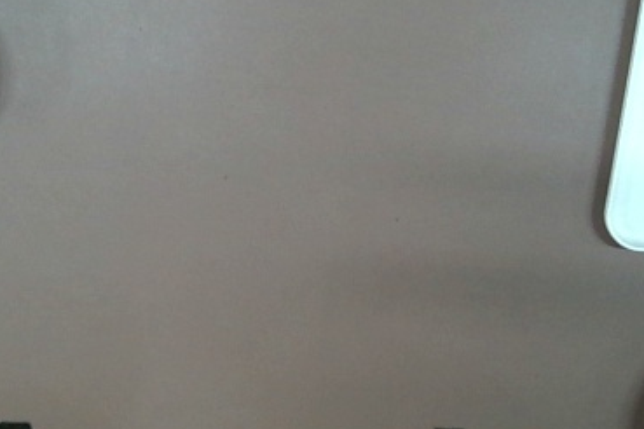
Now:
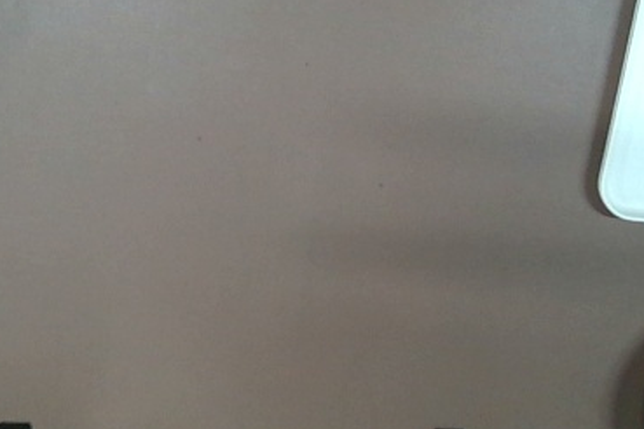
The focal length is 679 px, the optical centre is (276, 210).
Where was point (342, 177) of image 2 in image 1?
[360, 212]
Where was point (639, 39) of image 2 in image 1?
[637, 79]
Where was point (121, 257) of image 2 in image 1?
[152, 289]
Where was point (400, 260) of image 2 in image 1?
[416, 291]
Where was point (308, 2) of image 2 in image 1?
[325, 51]
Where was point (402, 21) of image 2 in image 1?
[413, 67]
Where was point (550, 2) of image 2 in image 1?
[551, 47]
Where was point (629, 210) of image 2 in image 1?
[636, 241]
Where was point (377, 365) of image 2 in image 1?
[397, 392]
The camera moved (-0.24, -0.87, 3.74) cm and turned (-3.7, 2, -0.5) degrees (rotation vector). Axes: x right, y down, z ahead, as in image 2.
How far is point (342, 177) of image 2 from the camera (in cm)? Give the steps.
Match in image 1: (360, 212)
Lens distortion: small
Without the rotation = (360, 212) rotated by (3.7, -2, 0.5) degrees = (336, 169)
Parallax in y = 169 - 177 = -8 px, too small to triangulate
Depth ≈ 56.8 cm
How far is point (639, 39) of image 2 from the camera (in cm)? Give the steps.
Match in image 1: (637, 79)
Lens distortion: small
Without the rotation = (637, 79) rotated by (3.7, -2, 0.5) degrees = (613, 39)
Parallax in x = 613 - 639 = -26 px
Pixels from centre = 613 - 276 = 337 px
Depth = (focal length · move right - pixels from centre · move ahead) / parallax = (679 · (-0.24) - 337 · 3.74) / (-26) = (-162.96 - 1260.38) / (-26) = -1423.34 / (-26) = 54.7 cm
